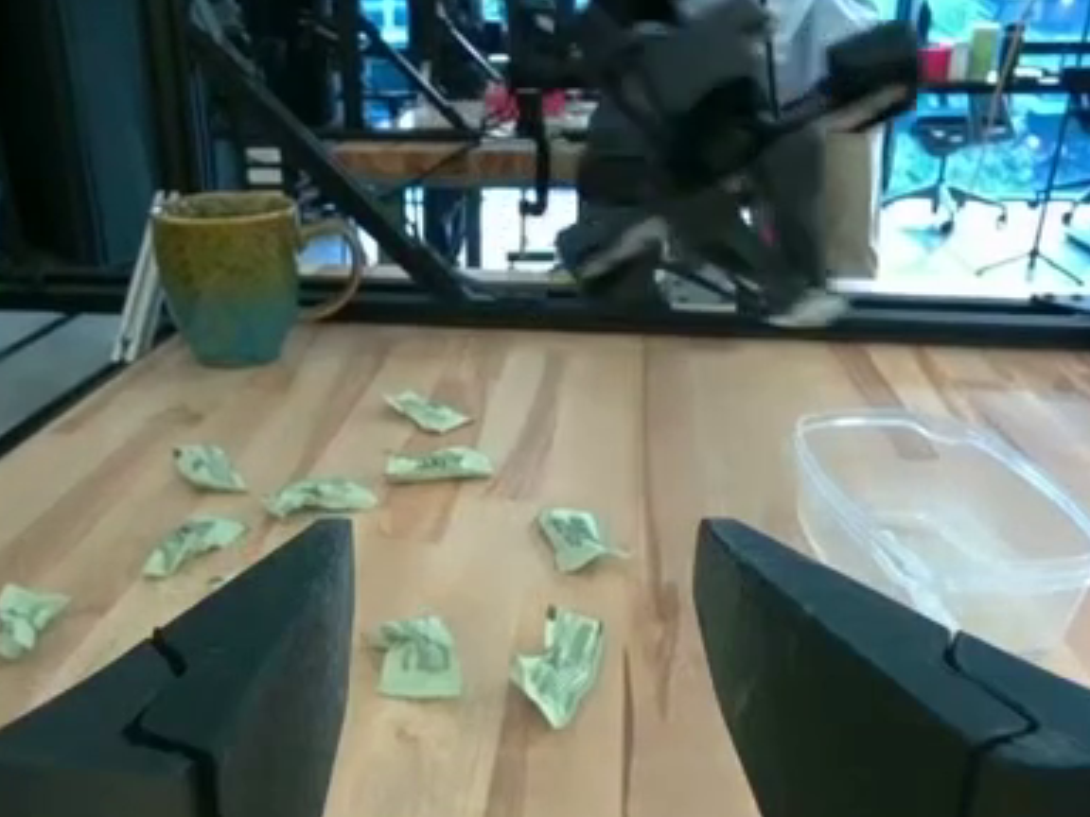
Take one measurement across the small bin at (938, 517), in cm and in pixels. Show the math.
Physical size: about 14.2 cm
Edge pixels: (796, 441), (1086, 591)
Size in pixels = sqrt((1086 - 796)^2 + (591 - 441)^2) = 326 px
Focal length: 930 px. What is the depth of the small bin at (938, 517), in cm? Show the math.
Distance = focal length * physical size / size in pixels = 930 * 14.2 / 326 = 40.5 cm
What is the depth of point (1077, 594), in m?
0.343
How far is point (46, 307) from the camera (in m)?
0.816
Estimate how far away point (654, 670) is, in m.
0.357
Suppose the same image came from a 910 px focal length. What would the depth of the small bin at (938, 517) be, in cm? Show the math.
Distance = focal length * physical size / size in pixels = 910 * 14.2 / 326 = 39.6 cm
